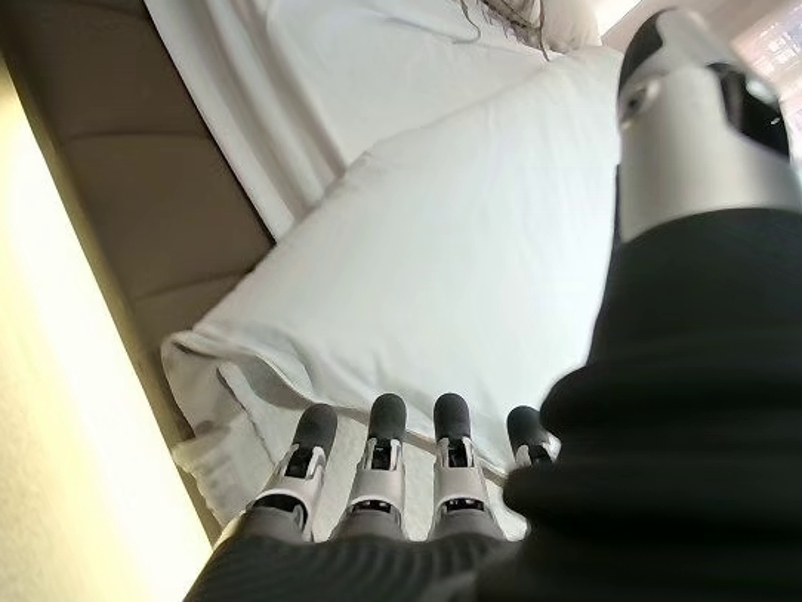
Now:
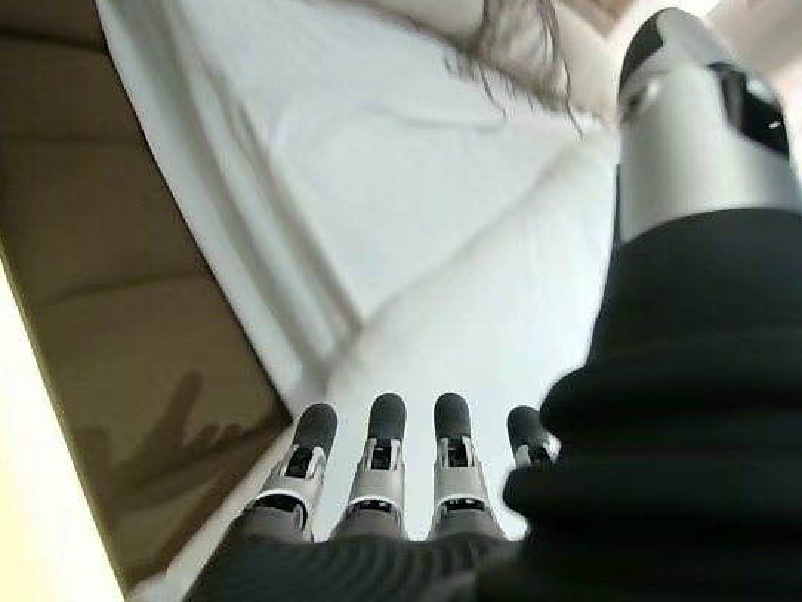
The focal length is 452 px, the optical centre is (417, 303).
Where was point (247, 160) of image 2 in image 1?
[246, 26]
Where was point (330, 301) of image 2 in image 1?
[319, 151]
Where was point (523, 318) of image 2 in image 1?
[479, 166]
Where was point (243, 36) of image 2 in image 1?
out of view
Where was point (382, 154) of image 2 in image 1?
[365, 39]
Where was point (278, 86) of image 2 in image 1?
out of view
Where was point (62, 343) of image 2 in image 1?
[86, 171]
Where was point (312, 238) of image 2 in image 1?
[304, 96]
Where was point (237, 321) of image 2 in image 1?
[234, 176]
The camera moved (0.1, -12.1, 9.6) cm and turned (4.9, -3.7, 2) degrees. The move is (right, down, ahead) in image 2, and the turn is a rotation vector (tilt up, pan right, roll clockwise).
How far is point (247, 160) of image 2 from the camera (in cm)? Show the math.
Match in image 1: (246, 26)
Lens distortion: small
Corrected for the turn = (246, 26) rotated by (-4.9, 3.7, -2) degrees = (277, 87)
Disparity in y = 87 - 160 = -73 px
Pixels from centre = 87 - 303 = -216 px
Depth = (focal length · move down - pixels from centre · move ahead) / disparity = (452 · (-12.1) - (-216) · 9.6) / (-73) = (-5469.2 - (-2073.6)) / (-73) = -3395.6 / (-73) = 46.5 cm
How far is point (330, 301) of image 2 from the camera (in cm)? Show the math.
Match in image 1: (319, 151)
Lens distortion: small
Corrected for the turn = (319, 151) rotated by (-4.9, 3.7, -2) degrees = (347, 197)
Disparity in y = 197 - 301 = -104 px
Pixels from centre = 197 - 303 = -106 px
Depth = (focal length · move down - pixels from centre · move ahead) / disparity = (452 · (-12.1) - (-106) · 9.6) / (-104) = (-5469.2 - (-1017.6)) / (-104) = -4451.6 / (-104) = 42.8 cm
